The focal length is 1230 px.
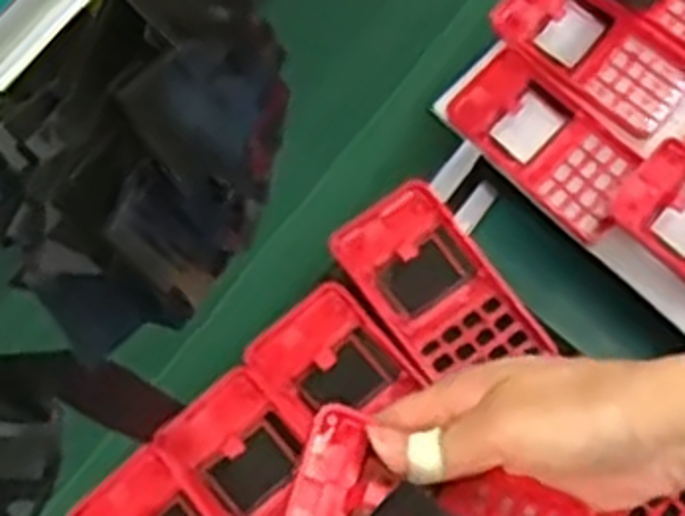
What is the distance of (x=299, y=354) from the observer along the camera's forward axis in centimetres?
64.3

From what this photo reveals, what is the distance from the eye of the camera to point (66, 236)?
32.2 cm

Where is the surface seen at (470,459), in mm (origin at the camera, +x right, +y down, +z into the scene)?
(50, 78, 476)

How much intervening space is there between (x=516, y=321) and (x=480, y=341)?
0.02 m

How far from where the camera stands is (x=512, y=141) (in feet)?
2.42

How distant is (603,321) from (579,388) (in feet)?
1.10

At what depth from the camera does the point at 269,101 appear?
0.33 metres

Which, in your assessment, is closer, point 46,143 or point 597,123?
point 46,143

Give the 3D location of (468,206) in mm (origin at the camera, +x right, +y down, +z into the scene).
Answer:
(85, -34, 822)

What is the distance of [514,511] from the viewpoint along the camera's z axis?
0.52m

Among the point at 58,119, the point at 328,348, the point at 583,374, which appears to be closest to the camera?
the point at 58,119

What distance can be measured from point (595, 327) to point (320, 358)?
0.23 meters

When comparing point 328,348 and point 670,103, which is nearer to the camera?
point 328,348

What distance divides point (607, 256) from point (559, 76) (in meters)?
0.12

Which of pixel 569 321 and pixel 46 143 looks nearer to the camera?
pixel 46 143

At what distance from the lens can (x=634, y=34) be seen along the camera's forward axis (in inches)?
29.53

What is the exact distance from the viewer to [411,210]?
663mm

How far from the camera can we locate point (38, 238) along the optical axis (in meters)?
0.32

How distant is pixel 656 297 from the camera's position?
710 mm

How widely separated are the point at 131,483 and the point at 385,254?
17.2cm

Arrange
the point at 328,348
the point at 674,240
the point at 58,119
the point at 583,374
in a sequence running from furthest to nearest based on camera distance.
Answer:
the point at 674,240, the point at 328,348, the point at 583,374, the point at 58,119

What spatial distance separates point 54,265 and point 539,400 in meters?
0.21

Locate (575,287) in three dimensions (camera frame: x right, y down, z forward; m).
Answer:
(0.154, 0.020, 0.804)
